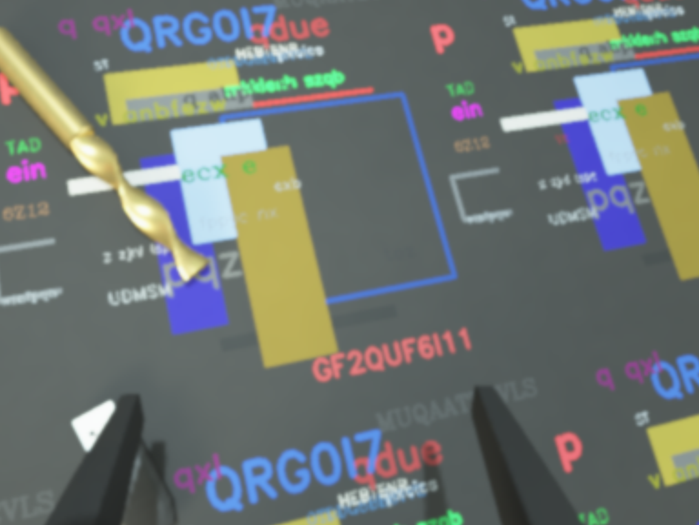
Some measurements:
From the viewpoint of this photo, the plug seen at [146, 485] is 181 millimetres away.
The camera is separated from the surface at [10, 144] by 208 millimetres.
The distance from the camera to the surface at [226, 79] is 232 millimetres.
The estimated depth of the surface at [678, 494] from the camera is 228 millimetres.
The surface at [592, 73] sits 268 millimetres from the camera.
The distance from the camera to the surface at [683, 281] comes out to 251 millimetres.
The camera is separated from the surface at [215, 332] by 207 millimetres.
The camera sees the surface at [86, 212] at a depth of 208 millimetres.
